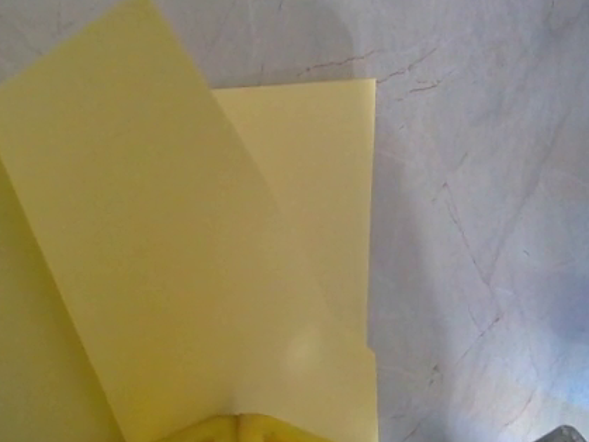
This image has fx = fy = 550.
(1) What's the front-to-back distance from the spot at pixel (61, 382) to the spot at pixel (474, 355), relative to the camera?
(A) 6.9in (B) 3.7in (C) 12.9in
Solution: (B) 3.7in
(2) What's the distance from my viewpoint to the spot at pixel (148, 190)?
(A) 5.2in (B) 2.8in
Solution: (B) 2.8in
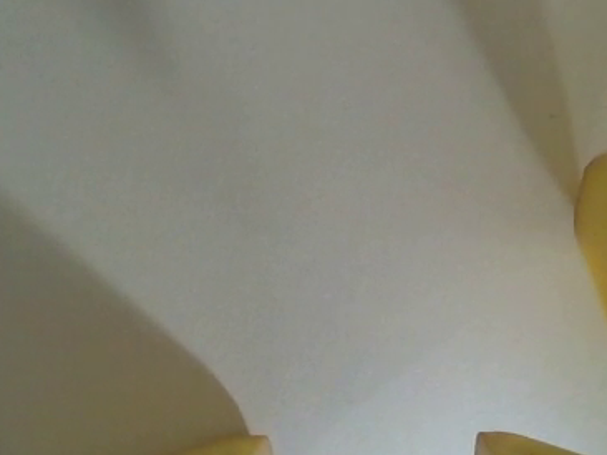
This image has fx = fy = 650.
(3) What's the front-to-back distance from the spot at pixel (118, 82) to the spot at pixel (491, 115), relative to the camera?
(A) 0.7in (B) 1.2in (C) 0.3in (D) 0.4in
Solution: (B) 1.2in
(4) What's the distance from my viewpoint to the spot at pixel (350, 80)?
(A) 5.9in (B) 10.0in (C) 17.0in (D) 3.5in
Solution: (D) 3.5in
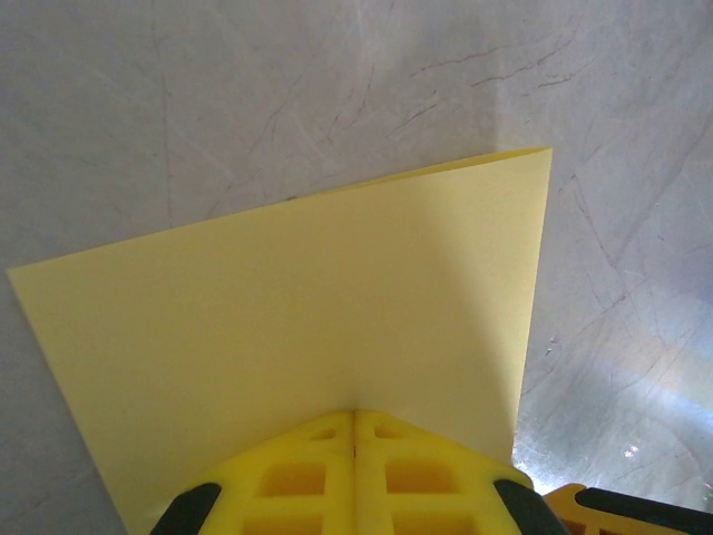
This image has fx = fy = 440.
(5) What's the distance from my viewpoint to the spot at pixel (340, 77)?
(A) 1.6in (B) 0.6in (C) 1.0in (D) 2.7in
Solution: (D) 2.7in
